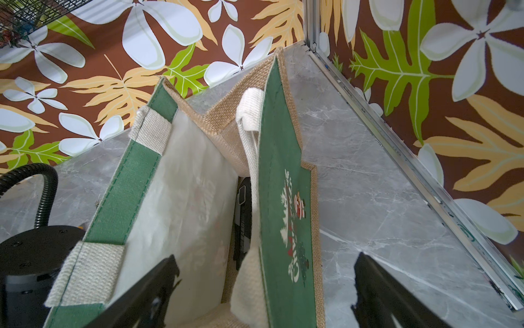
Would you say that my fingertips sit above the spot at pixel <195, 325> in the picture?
Yes
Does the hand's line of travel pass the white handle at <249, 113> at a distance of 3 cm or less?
No
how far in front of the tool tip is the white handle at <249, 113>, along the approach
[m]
0.084 m
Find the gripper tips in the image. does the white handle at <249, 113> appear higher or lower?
Higher
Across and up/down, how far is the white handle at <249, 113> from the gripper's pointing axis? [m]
Left 0.010 m, up 0.056 m
